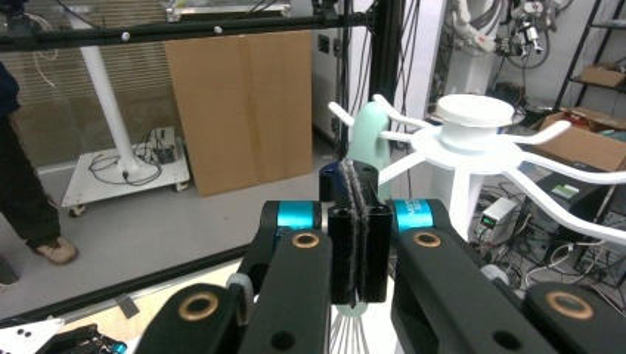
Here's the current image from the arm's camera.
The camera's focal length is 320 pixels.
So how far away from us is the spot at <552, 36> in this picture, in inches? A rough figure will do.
Close to 94 in.
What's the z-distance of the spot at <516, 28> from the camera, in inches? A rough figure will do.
I'd estimate 87 in.
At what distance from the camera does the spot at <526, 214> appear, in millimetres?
Around 1388 mm.
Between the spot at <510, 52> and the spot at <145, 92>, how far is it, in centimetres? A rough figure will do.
Straight line: 252 cm.
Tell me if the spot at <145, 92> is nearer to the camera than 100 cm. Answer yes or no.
no
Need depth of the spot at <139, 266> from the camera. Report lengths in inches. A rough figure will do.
Looks like 57 in.
